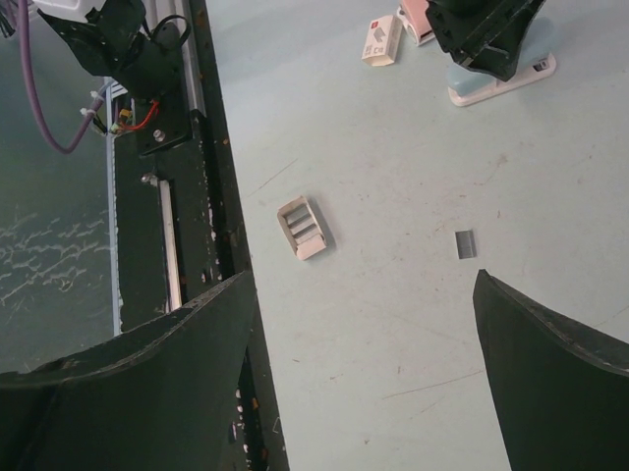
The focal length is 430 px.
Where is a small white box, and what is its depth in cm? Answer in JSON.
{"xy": [385, 26], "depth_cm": 46.5}
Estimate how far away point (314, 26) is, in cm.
51.8
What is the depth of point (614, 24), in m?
0.420
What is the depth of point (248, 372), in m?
0.398
